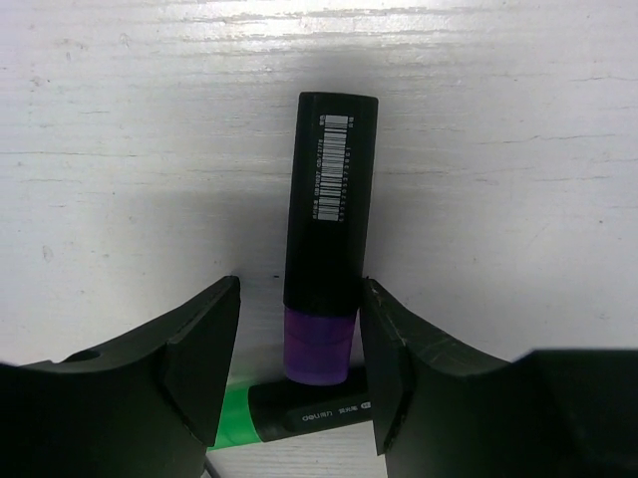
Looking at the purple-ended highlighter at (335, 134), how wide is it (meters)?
Around 0.025 m across.
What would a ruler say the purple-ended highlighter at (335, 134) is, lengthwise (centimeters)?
About 9.9 cm.
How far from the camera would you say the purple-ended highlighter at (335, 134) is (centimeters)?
Approximately 11.5 cm.
